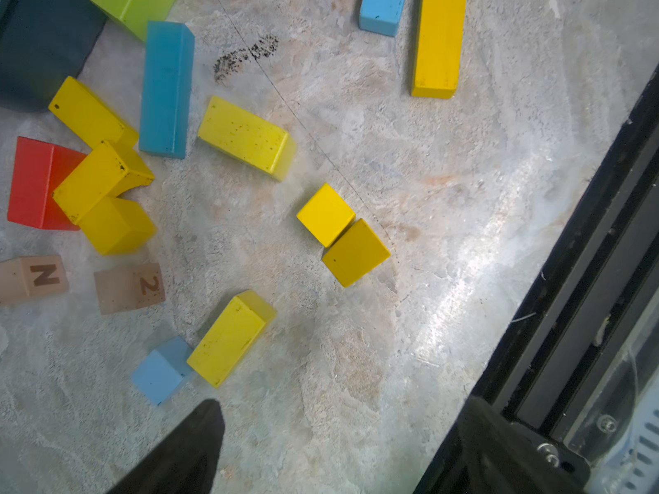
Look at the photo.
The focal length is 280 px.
What is the direct line distance between the surface at [88, 264] and the surface at [198, 419]? Answer in cm. -> 23 centimeters
Find which of the surface at [88, 264] and the surface at [642, 375] lies farther from the camera. -> the surface at [88, 264]
is the surface at [503, 69] closer than 10 centimeters to the camera
Yes or no? -> no
Camera distance of the surface at [344, 394]? Answer in cm. -> 22 centimeters
The surface at [198, 419] — depth? Answer in cm. -> 8 centimeters
Let me know the depth of the surface at [366, 350]. Answer in cm. -> 21 centimeters
What distance separates the surface at [40, 174] from the camera? Answer in cm. -> 21 centimeters
